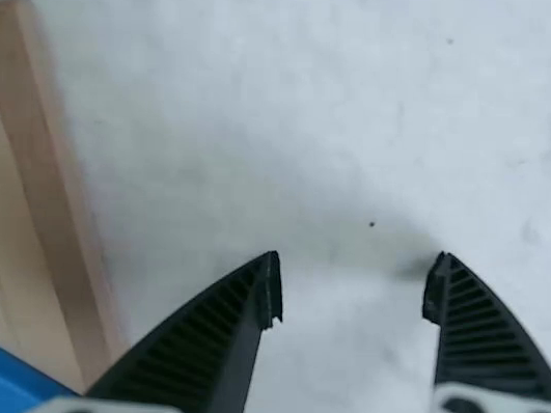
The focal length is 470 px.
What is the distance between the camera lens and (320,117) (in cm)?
10.9

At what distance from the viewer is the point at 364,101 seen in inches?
4.21

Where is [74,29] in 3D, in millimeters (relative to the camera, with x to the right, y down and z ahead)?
(-44, -39, 107)

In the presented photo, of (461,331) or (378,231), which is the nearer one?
(461,331)

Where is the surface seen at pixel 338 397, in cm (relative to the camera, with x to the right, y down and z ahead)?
(1.9, 5.7, 14.1)

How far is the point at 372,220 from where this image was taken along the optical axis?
11.8cm

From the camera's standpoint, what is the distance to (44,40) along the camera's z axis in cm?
10.8

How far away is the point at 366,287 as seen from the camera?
12.5 cm

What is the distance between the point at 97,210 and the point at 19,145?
2.3 centimetres

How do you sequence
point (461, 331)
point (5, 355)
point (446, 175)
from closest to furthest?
point (461, 331) < point (446, 175) < point (5, 355)

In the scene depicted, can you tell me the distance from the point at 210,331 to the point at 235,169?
39mm

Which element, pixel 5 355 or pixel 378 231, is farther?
pixel 5 355

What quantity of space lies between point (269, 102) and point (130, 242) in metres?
0.052

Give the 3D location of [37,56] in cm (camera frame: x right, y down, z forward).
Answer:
(-5.3, -3.4, 10.9)

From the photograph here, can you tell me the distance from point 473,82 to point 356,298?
6.2 centimetres

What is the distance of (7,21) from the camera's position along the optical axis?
0.105m

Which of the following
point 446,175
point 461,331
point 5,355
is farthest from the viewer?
point 5,355

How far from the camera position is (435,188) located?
0.373 ft

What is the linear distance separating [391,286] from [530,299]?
3.8 centimetres

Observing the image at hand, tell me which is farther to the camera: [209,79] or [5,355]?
[5,355]

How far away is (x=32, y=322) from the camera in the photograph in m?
0.135

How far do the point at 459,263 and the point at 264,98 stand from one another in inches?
2.41

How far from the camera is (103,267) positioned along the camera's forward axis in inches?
5.13
